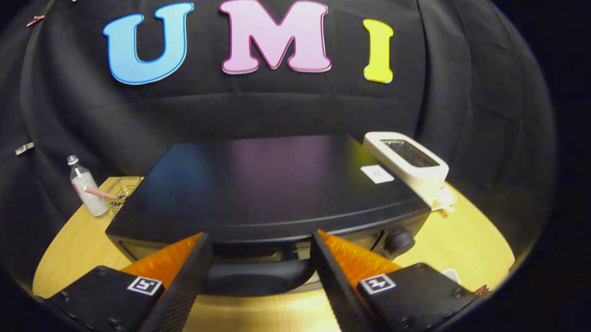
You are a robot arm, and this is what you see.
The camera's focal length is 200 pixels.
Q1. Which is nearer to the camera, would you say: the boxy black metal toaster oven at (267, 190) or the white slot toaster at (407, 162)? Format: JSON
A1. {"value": "boxy black metal toaster oven"}

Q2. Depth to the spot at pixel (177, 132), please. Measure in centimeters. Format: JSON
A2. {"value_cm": 55.2}

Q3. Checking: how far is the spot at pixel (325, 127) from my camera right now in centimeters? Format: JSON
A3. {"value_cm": 71.3}

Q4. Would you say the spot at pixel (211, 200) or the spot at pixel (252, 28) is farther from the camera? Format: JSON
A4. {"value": "spot at pixel (252, 28)"}

